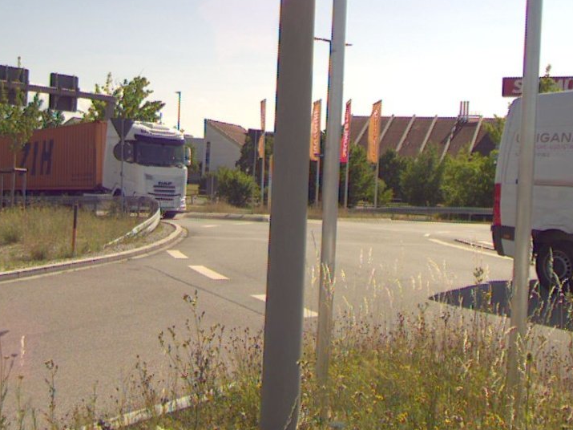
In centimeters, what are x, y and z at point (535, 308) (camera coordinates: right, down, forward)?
(259, 93, 903)

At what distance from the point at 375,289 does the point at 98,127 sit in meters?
24.6

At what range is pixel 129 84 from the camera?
212ft

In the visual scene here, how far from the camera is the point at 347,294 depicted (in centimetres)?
935

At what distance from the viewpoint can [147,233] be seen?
16265mm

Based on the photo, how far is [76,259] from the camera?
11600 millimetres

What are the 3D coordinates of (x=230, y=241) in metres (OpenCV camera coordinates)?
(-1.18, 0.50, 16.02)

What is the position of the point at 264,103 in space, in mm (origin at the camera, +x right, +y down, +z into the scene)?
(-96, -428, 3142)

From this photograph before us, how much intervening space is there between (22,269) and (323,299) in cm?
431

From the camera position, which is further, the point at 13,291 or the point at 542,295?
the point at 542,295

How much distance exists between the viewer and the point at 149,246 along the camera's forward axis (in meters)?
14.3

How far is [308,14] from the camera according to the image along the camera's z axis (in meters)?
3.21

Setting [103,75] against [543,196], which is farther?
[103,75]

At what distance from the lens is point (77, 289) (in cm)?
900

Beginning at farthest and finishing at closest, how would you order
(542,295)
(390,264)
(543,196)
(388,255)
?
(388,255) → (390,264) → (543,196) → (542,295)

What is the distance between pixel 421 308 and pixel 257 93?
5886 millimetres

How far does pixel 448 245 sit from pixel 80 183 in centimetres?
2126

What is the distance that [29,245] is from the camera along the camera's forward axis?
12.8m

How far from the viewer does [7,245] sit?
1328cm

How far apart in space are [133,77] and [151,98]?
229 centimetres

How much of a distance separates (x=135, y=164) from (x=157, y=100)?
1458 inches

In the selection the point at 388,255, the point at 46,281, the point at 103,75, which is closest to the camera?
the point at 46,281

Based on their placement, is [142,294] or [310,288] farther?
[310,288]
